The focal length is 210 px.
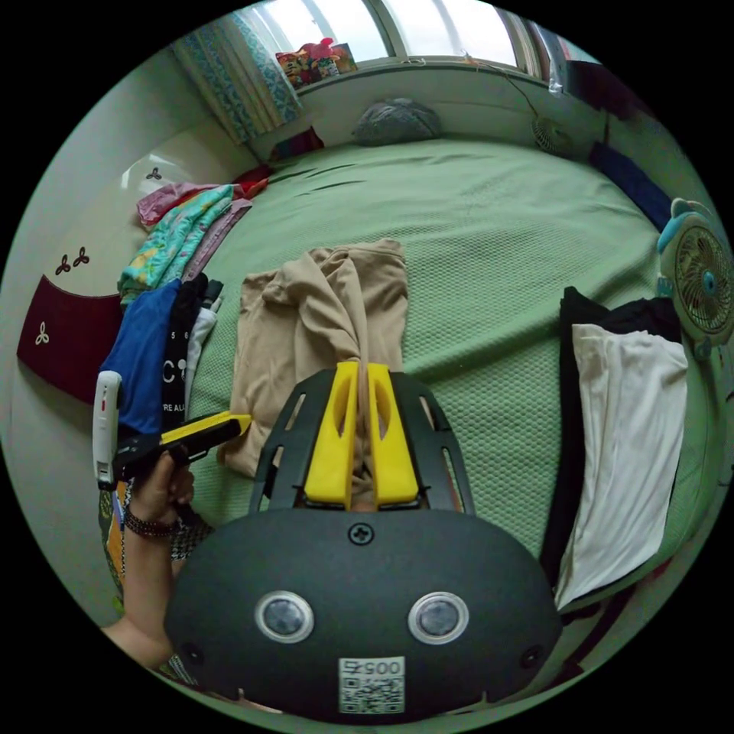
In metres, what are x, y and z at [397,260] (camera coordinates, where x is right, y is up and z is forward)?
(0.041, 0.164, 0.286)

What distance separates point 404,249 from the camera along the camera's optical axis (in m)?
0.321

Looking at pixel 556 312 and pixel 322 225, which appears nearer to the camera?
pixel 556 312

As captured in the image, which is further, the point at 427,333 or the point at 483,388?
the point at 427,333

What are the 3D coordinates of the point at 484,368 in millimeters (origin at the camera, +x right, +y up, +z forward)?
(131, 5, 224)

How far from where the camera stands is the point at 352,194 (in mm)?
465

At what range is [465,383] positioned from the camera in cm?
22.4

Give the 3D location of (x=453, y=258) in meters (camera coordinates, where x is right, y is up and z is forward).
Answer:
(0.131, 0.181, 0.295)

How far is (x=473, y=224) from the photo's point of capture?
31.1 cm

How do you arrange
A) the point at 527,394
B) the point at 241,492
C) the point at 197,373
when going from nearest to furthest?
the point at 527,394 → the point at 241,492 → the point at 197,373

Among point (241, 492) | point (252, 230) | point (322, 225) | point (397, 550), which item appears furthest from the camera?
point (252, 230)

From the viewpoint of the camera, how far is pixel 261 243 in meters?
0.478

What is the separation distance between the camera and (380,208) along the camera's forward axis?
39.8 cm

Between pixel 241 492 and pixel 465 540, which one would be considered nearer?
pixel 465 540

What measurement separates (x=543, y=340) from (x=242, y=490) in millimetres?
468

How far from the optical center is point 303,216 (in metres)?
0.476

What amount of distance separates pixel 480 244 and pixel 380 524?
1.291 feet

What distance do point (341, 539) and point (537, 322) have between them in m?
0.289

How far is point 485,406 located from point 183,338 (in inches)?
19.58

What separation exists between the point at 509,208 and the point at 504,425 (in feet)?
1.491

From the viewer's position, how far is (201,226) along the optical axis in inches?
20.18

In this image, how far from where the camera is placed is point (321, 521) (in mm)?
48

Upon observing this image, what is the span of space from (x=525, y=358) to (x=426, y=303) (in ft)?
0.492
